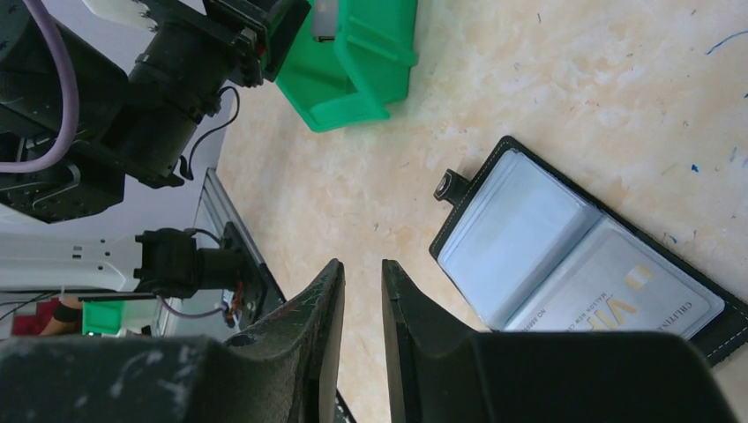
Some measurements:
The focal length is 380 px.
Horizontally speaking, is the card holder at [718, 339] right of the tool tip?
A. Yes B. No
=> A. Yes
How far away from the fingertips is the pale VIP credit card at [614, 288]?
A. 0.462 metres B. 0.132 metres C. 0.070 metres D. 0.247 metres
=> B. 0.132 metres
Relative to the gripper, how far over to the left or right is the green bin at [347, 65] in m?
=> 0.016 metres left.
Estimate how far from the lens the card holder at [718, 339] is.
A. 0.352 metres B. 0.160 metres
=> B. 0.160 metres
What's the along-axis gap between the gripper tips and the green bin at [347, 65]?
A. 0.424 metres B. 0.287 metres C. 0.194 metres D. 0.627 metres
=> C. 0.194 metres
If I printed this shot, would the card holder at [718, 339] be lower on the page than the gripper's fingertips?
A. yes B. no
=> A. yes
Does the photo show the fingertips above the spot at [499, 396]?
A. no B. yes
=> B. yes
